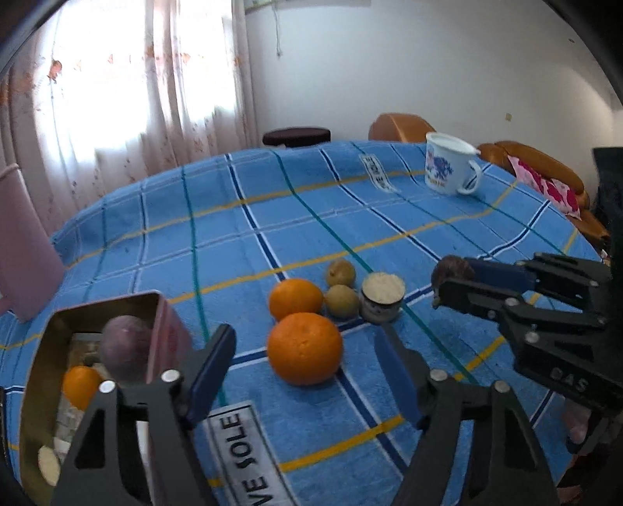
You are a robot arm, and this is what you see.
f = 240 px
The photo places the spot at <235, 115> at a depth of 168 cm.
Of the pair the spot at <408, 392> and the spot at <260, 334>, the one farther out is the spot at <260, 334>.
The camera sees the spot at <182, 119> at a depth of 112 cm.
